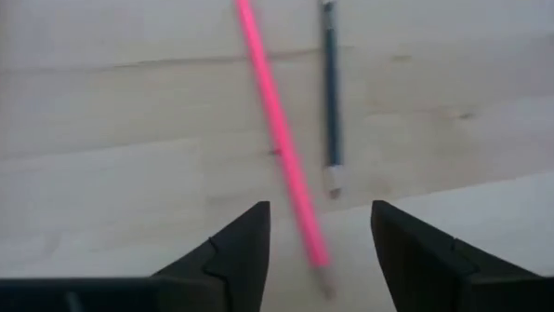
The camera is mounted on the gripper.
The dark slim stick at pixel [330, 87] — how much sideways and how much up or down to line up?
[A] right: 1 centimeter, then up: 4 centimeters [B] right: 1 centimeter, then down: 4 centimeters
A
In end-effector terms, how much left/right and up/down until the tool tip points at the pink pencil at pixel [278, 133] in centimeters? Roughly is fine.
Left: 2 centimeters, then up: 2 centimeters
If the hand keeps moving straight where it points, how far until the fingertips are level with the dark slim stick at pixel [330, 87]?
[A] 8 centimeters [B] 4 centimeters [C] 2 centimeters
A
